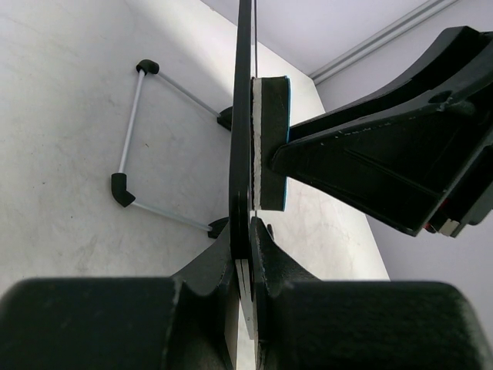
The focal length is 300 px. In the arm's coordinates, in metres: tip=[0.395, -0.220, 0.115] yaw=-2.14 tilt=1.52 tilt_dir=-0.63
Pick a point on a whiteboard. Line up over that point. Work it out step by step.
Whiteboard: at (243, 116)
Spot straight below the gripper: (129, 269)
Offset right in the image: about -0.046 m (as if seen from straight overhead; perspective puts the point's pixel right of the landing spot)
Offset up in the image: about 0.006 m
Image right, in the arm's axes = (cos(yaw), sin(yaw)) = (cos(-2.14), sin(-2.14)) = (-0.539, -0.842)
Image up, in the arm's axes = (-sin(yaw), cos(yaw)) = (0.842, -0.539)
Move = offset right * image right + offset up * image up = -0.046 * (-0.539, -0.842) + 0.006 * (0.842, -0.539) = (0.030, 0.035) m
Target = tip + move = (0.395, -0.220) + (0.030, 0.035) = (0.425, -0.185) m
Distance to move = sqrt(0.030^2 + 0.035^2) = 0.046 m
Already lined up (within 0.02 m)? 0.046 >= 0.02, so no
